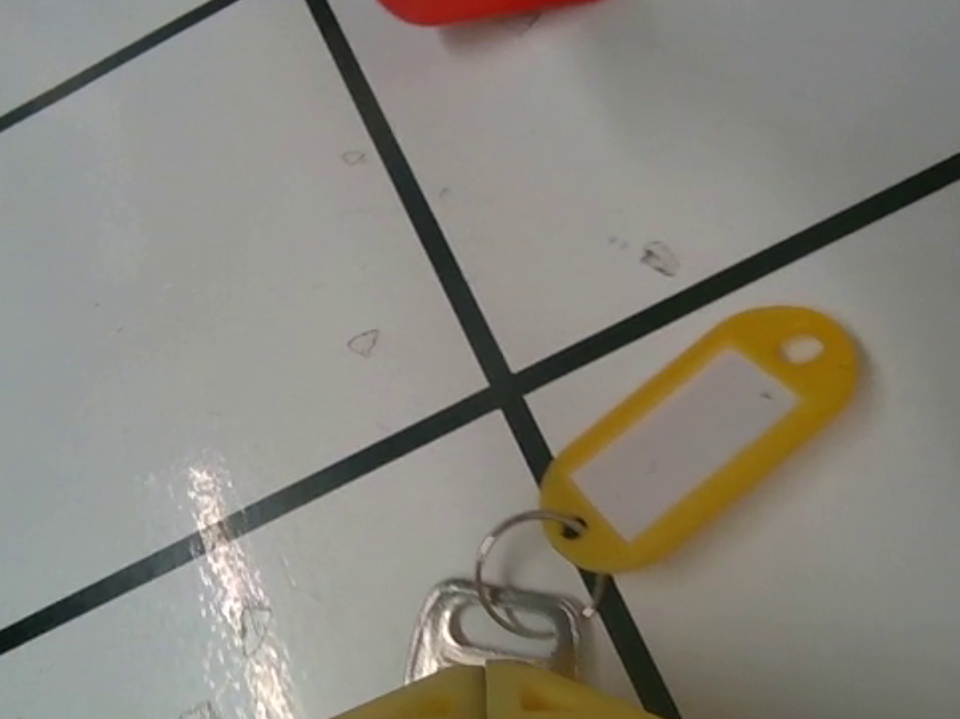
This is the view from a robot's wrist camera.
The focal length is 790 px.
Question: If this photo were mirrored by mistake, on which side of the silvery key at pixel (448,630) would the yellow tag at pixel (701,440) appear, right or left?
Answer: left

Question: To close the gap between the yellow tag at pixel (701,440) and the silvery key at pixel (448,630) by moving only the silvery key at pixel (448,630), which way should the arm slide it in the image, left or right?
Answer: right

Question: Discarding the one that sits lower in the picture, which of the silvery key at pixel (448,630) or the yellow tag at pixel (701,440) is kept?
Answer: the yellow tag

